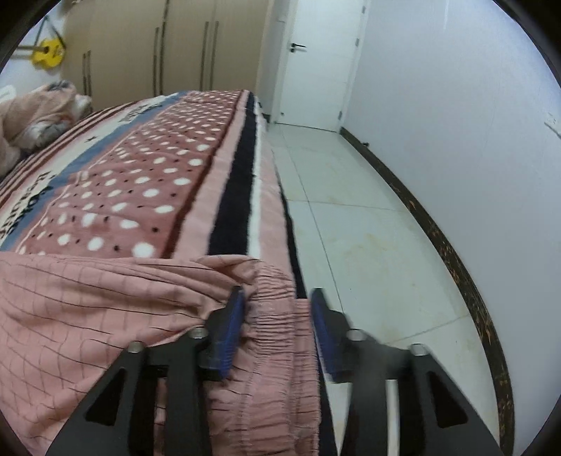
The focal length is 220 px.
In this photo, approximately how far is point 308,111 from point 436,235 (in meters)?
1.964

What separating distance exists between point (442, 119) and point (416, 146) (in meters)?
0.325

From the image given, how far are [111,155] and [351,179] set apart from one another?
4.878 feet

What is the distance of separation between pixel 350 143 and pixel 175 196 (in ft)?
7.781

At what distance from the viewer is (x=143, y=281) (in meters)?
0.119

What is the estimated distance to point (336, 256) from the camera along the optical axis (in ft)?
2.981

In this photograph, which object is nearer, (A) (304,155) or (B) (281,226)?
(B) (281,226)

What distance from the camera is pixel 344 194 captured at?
1.306 m

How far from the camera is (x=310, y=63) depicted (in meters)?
1.761

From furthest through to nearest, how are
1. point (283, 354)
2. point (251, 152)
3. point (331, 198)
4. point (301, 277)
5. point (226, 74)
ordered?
point (226, 74), point (331, 198), point (251, 152), point (301, 277), point (283, 354)

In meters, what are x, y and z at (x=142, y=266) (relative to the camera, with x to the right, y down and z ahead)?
(-0.091, 0.019, 0.127)

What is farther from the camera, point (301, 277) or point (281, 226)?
point (281, 226)

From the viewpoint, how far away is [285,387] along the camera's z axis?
3.52 inches

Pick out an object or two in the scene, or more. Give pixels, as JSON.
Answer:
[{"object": "pants", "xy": [88, 309]}]

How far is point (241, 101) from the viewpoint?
2.187ft

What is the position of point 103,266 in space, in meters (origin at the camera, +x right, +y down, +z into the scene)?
(-0.125, 0.020, 0.119)

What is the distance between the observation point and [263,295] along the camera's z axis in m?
0.121

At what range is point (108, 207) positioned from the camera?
19.0cm
